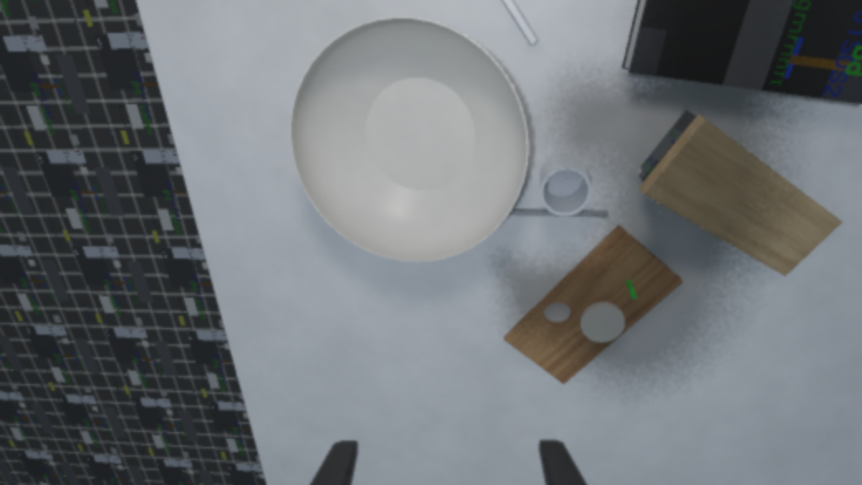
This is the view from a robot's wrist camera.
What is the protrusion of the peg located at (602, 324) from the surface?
About 0.7 centimeters.
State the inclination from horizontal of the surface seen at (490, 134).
About 31 degrees.
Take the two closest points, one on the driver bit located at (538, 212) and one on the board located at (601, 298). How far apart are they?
About 1.3 centimeters.
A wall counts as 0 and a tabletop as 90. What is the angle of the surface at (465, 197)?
About 57 degrees.
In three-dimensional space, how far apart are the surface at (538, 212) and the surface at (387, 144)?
About 13.9 centimeters.
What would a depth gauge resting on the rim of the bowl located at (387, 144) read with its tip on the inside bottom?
About 5.4 centimeters.
